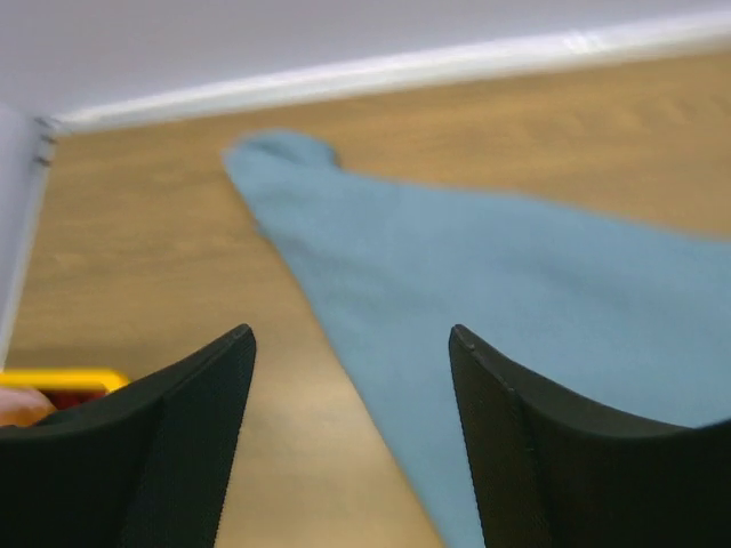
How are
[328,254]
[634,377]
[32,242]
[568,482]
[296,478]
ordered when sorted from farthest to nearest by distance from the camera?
[32,242] → [328,254] → [296,478] → [634,377] → [568,482]

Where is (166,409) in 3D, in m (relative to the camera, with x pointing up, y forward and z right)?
(-0.025, 0.085, -0.039)

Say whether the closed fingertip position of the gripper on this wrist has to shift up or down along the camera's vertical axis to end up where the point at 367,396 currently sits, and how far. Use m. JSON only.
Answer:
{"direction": "down", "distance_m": 0.074}

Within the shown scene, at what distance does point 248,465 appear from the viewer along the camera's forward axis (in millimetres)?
358

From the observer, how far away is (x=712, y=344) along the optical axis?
31.5 centimetres

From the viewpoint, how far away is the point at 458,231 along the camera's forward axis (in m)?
0.376

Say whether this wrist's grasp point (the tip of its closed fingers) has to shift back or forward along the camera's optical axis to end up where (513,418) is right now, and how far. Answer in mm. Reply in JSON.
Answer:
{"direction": "back", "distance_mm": 66}

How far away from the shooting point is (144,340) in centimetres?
40.9

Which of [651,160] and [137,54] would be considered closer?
[651,160]

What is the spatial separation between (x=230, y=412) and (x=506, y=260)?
0.286 metres

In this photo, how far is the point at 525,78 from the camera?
0.405 metres

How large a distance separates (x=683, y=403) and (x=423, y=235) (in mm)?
225

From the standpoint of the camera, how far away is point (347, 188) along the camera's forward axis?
1.341ft

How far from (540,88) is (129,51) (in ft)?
1.317

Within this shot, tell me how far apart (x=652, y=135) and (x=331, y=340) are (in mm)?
316

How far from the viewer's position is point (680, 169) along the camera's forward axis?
354mm

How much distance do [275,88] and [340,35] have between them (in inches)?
3.36

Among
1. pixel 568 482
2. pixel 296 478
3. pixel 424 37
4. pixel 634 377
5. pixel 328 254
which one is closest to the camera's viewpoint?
pixel 568 482

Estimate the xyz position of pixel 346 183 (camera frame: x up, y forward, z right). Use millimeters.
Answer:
(88, 411, -20)

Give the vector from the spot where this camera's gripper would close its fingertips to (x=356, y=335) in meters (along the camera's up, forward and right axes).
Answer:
(-0.027, 0.221, -0.003)

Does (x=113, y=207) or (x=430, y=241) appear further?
(x=113, y=207)

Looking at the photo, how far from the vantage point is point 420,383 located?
1.146 feet

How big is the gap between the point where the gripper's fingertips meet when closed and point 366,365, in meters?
0.219

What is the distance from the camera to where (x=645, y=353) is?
322mm

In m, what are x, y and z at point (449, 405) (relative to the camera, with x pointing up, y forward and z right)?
(-0.096, 0.340, 0.062)

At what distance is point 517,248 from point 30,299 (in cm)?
47.4
